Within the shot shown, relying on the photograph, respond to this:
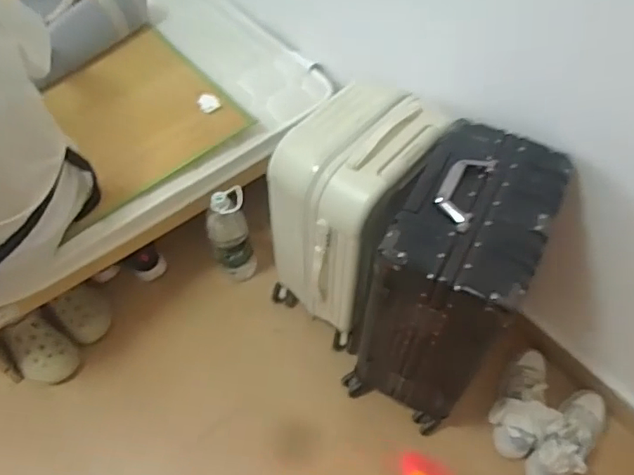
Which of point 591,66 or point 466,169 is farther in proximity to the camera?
point 591,66

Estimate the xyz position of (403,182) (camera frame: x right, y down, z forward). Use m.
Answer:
(0.173, -0.111, 1.089)

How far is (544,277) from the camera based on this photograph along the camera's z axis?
139.5 centimetres

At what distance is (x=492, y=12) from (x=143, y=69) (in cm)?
98.7

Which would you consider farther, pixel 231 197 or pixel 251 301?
pixel 251 301

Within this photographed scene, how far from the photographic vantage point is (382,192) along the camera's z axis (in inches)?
41.82

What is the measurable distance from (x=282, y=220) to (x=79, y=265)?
492 millimetres

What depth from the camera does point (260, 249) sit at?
5.356 feet

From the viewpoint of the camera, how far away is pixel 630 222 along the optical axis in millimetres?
1182

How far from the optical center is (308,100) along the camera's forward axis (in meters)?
1.60

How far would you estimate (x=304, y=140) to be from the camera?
1.16 meters

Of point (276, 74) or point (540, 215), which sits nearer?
point (540, 215)

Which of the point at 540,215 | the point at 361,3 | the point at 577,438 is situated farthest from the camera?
the point at 361,3

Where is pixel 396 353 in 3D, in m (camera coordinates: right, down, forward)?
(0.164, 0.240, 1.122)

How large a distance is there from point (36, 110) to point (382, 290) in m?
0.76

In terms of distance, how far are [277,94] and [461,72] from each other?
519mm

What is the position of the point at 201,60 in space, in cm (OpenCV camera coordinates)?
(-37.2, -56.8, 173.8)

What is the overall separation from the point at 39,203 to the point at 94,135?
35.3 centimetres

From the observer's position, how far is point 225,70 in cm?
169.7

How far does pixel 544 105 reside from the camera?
128.8 cm

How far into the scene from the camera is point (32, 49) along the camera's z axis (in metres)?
1.18

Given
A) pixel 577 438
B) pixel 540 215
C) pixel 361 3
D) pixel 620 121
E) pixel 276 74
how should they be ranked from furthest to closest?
pixel 276 74, pixel 361 3, pixel 577 438, pixel 620 121, pixel 540 215

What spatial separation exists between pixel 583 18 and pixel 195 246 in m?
1.19
